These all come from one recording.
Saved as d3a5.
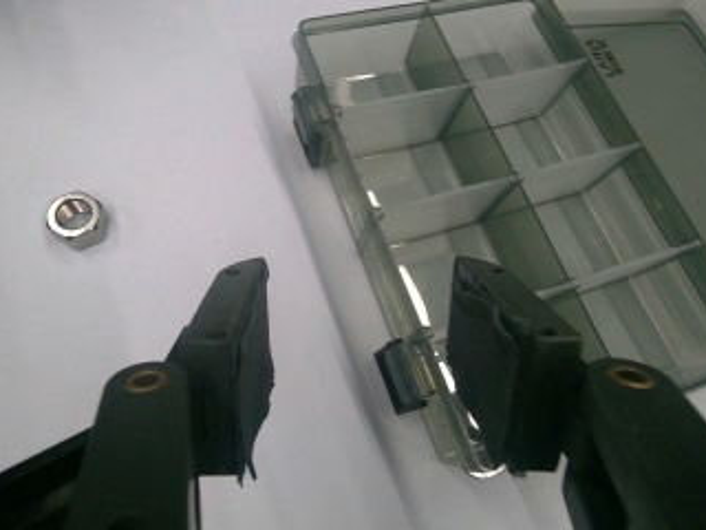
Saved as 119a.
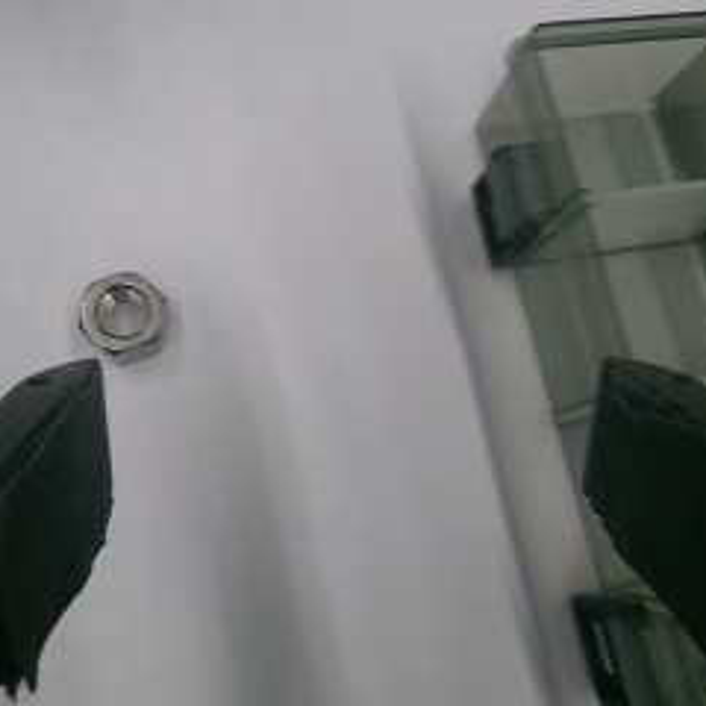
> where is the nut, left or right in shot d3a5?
left
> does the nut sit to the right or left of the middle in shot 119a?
left
